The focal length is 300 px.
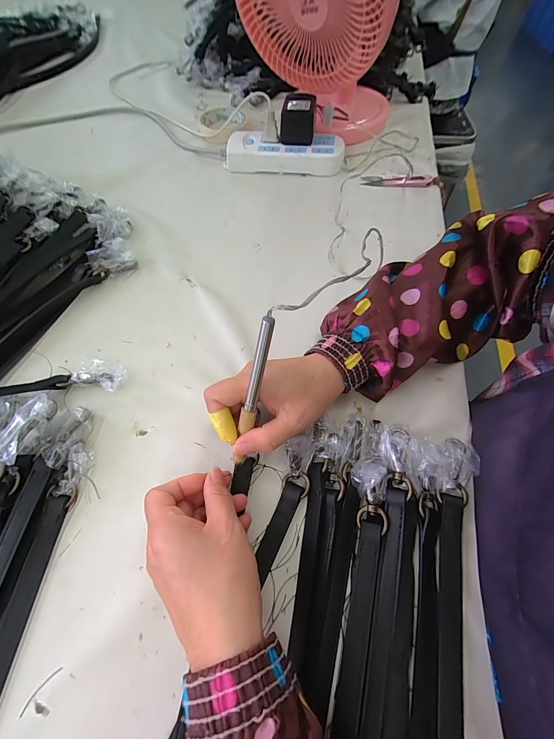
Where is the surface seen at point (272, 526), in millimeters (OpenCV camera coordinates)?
(-4, 128, 240)

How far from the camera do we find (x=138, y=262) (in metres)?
0.393

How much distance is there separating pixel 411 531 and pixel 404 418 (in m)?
0.096

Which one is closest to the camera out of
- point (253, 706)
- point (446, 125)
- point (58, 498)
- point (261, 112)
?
point (253, 706)

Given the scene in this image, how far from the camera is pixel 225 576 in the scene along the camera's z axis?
167mm

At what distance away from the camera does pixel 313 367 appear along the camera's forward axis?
0.248 m

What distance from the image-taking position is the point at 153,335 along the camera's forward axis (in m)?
0.335

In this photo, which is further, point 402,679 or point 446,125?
point 446,125

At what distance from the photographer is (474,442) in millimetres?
256

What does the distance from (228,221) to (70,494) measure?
38.7 centimetres

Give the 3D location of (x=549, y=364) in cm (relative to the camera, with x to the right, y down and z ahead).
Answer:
(21.0, -0.4, 23.3)

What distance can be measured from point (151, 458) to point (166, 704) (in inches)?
6.50

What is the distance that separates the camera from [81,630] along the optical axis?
0.207 metres

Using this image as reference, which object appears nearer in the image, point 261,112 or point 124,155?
point 124,155

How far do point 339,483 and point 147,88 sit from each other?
0.868 meters

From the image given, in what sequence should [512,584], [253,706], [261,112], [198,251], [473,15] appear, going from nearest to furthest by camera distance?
[253,706] < [512,584] < [198,251] < [261,112] < [473,15]

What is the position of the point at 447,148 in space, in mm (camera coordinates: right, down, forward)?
(620, -805, 1123)

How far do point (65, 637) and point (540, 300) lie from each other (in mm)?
453

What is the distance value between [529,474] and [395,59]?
0.779m

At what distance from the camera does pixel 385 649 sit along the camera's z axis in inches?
7.80

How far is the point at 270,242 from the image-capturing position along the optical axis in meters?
0.416

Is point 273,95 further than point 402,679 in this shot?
Yes

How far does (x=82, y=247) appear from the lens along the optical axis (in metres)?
0.395
